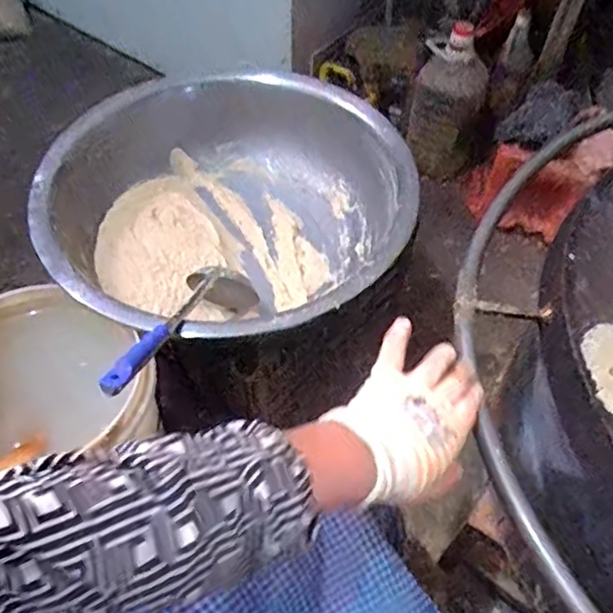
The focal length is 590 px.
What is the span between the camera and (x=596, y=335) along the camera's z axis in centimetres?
51.9

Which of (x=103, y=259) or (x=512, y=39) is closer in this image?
(x=103, y=259)

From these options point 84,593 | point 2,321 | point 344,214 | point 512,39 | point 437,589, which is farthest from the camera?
point 512,39

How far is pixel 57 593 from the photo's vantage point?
248 millimetres

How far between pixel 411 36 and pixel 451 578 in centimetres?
107.4

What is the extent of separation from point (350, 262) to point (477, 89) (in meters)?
0.62

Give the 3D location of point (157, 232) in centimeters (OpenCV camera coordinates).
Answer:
(-23.2, -11.6, 92.2)

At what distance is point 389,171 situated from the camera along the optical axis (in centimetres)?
91.3

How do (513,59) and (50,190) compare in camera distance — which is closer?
(50,190)

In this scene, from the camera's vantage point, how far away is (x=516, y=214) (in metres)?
1.28

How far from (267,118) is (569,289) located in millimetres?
691

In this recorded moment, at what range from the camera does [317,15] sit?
4.239ft

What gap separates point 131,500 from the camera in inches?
10.90

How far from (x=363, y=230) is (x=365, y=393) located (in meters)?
0.56

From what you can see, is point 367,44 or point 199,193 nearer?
point 199,193

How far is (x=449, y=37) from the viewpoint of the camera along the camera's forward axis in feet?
4.13

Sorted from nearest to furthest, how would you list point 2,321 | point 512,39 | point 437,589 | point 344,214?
1. point 2,321
2. point 437,589
3. point 344,214
4. point 512,39

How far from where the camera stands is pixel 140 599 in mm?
270

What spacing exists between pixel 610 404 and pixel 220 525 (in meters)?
0.34

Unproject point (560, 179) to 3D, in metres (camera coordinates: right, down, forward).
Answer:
(0.529, -0.264, 1.230)

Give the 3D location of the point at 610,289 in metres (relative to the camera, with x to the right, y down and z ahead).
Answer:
(0.283, -0.016, 0.549)

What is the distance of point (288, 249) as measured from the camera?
96.8 centimetres

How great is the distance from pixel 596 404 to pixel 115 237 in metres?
0.73
